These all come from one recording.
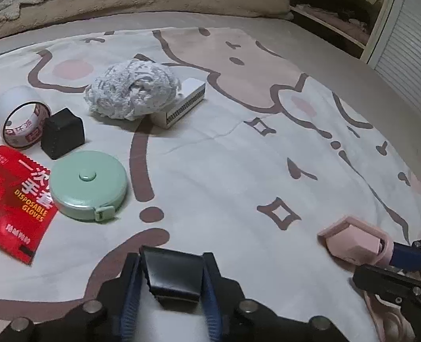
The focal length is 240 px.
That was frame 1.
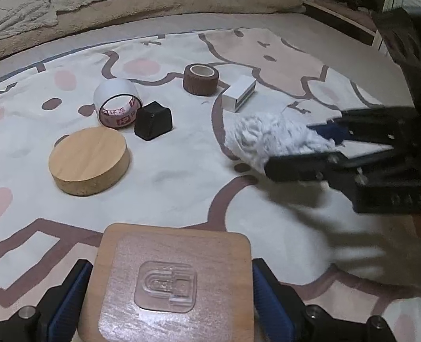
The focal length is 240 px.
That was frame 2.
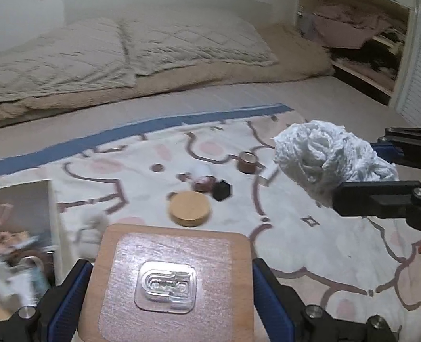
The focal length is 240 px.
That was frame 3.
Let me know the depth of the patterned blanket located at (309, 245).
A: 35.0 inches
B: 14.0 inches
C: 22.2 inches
B

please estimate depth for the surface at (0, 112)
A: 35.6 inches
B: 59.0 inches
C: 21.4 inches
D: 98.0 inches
C

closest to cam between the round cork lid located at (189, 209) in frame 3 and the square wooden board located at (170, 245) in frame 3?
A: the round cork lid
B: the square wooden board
B

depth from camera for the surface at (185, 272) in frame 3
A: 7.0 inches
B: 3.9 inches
B

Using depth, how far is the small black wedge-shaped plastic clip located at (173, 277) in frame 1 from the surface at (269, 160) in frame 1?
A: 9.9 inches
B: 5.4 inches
B

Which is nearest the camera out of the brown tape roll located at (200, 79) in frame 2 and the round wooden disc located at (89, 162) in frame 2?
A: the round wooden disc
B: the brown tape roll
A

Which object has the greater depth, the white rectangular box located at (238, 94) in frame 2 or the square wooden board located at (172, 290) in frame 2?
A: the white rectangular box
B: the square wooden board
A

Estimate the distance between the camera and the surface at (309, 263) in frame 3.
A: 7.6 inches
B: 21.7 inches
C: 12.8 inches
C

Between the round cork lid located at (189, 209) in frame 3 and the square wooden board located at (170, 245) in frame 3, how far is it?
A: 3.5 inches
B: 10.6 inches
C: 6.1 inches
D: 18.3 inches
B

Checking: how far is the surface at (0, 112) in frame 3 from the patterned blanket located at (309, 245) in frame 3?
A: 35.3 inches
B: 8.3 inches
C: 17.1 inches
A

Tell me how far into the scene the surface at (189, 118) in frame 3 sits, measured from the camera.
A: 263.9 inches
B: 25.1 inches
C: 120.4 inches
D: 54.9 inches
B

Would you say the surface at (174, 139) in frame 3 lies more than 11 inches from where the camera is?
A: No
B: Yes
B

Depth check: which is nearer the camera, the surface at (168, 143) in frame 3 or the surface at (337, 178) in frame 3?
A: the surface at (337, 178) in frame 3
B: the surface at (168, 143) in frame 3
A

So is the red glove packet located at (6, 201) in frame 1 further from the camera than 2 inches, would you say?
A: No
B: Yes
B

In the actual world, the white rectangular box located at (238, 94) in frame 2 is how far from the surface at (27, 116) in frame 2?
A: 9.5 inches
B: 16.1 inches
A

